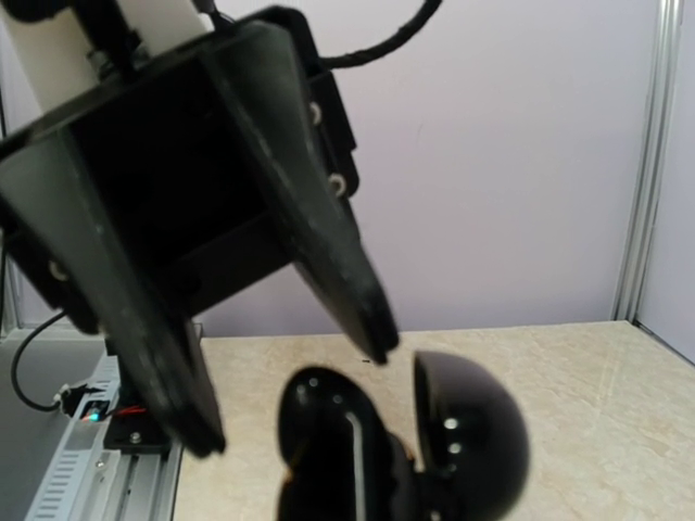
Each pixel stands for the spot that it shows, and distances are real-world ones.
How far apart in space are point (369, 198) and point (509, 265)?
0.264 metres

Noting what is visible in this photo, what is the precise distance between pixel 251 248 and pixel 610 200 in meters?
0.874

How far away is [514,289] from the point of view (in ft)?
2.949

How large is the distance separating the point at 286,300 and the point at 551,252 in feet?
1.450

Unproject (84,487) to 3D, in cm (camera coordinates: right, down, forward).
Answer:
(-23.8, 21.0, 46.2)

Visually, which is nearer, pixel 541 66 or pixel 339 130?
pixel 339 130

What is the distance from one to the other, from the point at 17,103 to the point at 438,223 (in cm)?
63.5

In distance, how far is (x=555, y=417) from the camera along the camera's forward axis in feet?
2.012

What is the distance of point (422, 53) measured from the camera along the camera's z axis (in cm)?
75.3

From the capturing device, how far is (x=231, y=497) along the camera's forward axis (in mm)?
473

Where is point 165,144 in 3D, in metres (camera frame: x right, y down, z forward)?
(-0.044, -0.029, 0.132)

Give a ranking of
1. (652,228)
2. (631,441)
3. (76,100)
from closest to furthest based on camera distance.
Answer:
(76,100)
(631,441)
(652,228)

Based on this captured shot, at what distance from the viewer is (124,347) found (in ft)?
0.276

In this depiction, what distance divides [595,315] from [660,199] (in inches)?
9.31

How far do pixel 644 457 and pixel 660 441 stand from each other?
0.046 m

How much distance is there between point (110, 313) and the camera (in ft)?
0.286

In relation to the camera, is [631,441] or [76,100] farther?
[631,441]

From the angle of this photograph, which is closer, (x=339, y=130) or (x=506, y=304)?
(x=339, y=130)

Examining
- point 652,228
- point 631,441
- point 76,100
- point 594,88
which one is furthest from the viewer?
point 652,228

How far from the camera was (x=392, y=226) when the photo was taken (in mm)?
829

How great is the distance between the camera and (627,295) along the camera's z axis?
925mm

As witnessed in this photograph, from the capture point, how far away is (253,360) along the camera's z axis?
0.724m

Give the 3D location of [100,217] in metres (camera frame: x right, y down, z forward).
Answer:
(-0.045, -0.008, 0.099)
